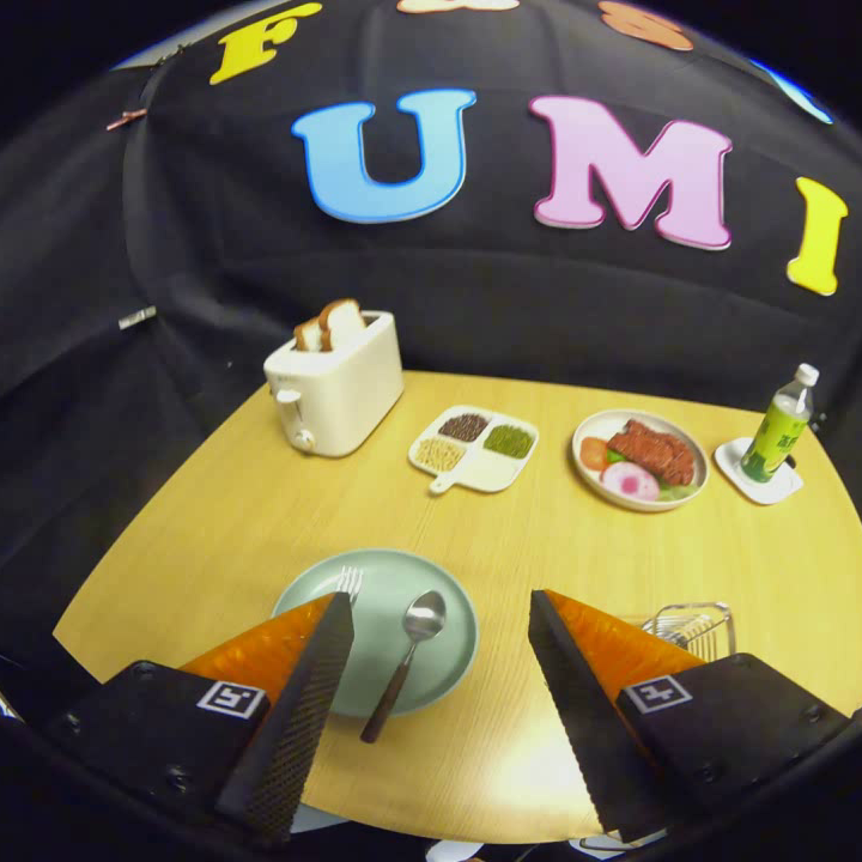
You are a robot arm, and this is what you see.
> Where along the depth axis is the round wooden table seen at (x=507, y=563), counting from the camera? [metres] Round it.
Approximately 0.41 m.
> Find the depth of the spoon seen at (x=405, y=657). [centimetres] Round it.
Approximately 32 cm.
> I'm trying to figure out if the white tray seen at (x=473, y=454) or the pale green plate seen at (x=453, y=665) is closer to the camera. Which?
The pale green plate.
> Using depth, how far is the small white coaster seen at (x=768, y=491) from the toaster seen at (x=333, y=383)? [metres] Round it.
Approximately 0.65 m.
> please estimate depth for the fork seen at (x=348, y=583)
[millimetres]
Approximately 388 mm.
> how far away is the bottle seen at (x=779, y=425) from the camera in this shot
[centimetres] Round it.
Approximately 37 cm.
